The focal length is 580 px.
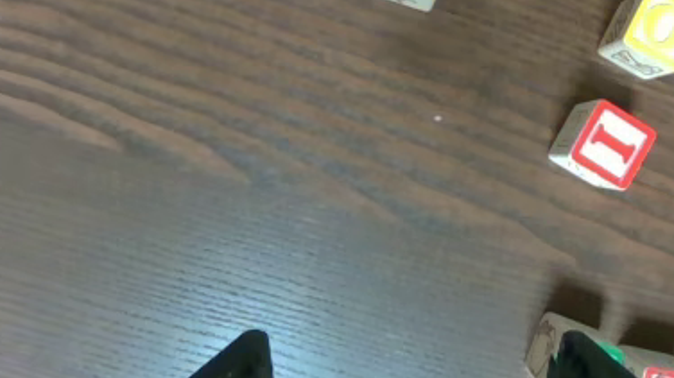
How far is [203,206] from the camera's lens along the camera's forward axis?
0.920 ft

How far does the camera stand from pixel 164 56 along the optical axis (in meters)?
0.276

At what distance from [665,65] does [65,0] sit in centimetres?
27.1

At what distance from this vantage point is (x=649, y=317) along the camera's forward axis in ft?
0.897

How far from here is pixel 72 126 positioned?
11.05 inches

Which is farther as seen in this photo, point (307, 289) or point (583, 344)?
point (307, 289)

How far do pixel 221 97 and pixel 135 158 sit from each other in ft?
0.159

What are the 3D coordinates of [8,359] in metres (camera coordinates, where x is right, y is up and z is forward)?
(-0.150, -0.078, 0.290)

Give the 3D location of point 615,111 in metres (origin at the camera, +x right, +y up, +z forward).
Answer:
(0.121, 0.033, 0.238)

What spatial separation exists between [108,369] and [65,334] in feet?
0.084

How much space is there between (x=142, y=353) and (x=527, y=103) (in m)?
0.216

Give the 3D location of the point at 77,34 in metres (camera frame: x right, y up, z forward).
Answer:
(-0.117, 0.071, 0.278)

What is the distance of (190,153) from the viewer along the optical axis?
27.9 centimetres

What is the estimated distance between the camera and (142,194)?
28.1 centimetres

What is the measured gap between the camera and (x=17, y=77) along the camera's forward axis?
0.920 feet

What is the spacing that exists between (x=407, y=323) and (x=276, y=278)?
66 millimetres

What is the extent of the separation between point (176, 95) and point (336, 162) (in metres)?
0.079

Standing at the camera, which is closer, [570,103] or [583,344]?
[583,344]

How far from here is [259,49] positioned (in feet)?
0.898

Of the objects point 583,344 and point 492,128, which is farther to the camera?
point 492,128

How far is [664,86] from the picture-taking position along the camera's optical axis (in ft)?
0.869
